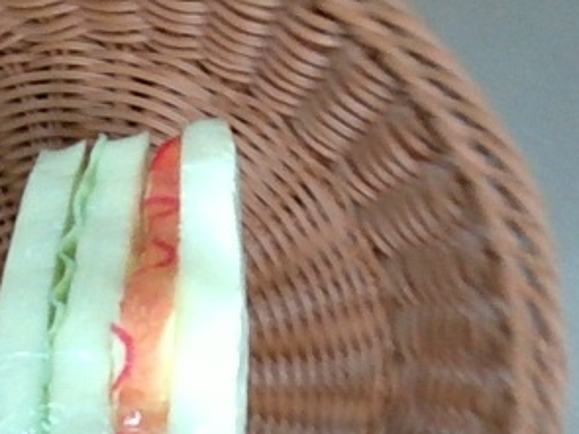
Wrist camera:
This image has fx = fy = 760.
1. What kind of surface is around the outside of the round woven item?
It is a plain grey surface.
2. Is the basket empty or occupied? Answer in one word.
Occupied
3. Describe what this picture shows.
A layered sandwich with pale bread and green and red fillings sits in a round brown wicker basket.
4. Of the spot at pixel (75, 368) and the spot at pixel (246, 222), is the latter farther from the camera?
Yes
